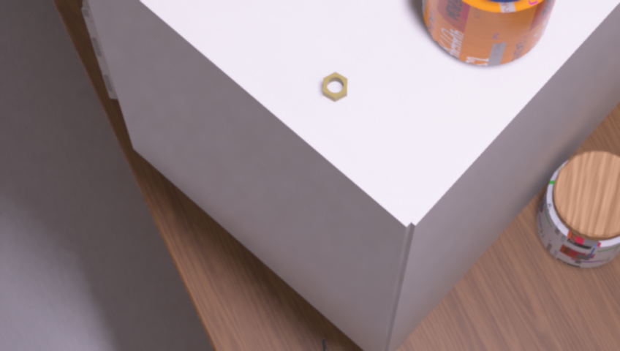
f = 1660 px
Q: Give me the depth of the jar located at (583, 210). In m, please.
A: 1.43
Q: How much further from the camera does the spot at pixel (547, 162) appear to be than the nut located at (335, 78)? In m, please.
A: 0.33
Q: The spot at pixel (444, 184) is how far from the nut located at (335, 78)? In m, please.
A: 0.10
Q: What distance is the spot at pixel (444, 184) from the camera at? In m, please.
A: 1.08
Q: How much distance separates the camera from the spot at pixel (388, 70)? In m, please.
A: 1.10
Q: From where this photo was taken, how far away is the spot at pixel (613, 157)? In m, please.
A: 1.44
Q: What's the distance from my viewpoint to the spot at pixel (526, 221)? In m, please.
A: 1.52
